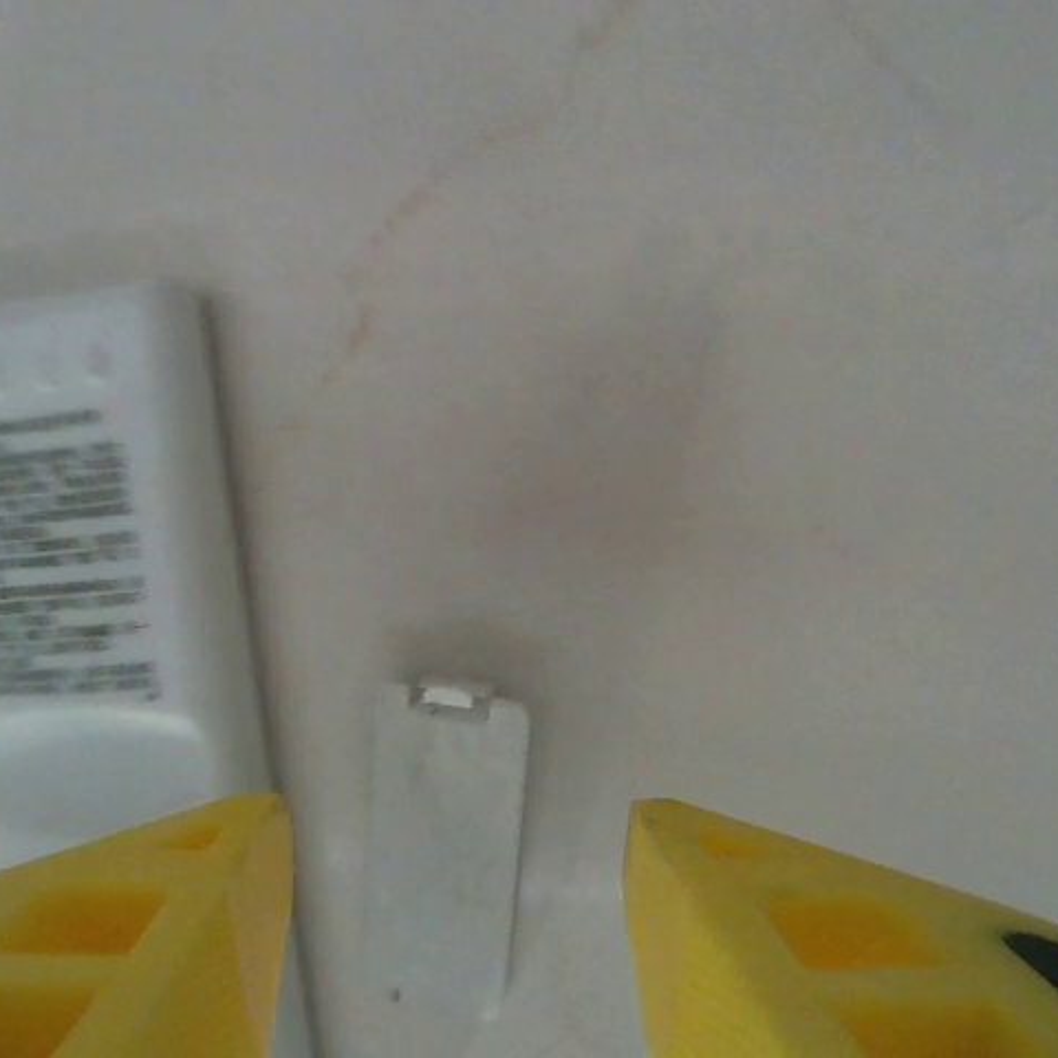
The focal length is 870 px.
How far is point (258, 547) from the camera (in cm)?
14.2
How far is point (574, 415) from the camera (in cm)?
12.9
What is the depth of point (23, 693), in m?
0.134
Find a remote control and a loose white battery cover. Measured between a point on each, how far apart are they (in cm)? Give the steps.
Remote control: pixel (56, 578), depth ≈ 13.0 cm
Loose white battery cover: pixel (448, 843), depth ≈ 14.0 cm
Difference in the image plane ≈ 7.3 cm
Depth difference = 14.0 - 13.0 = 1.0 cm
Distance = √(difference in the image plane² + depth difference²) = √(7.3² + 1.0²) = 7.4 cm
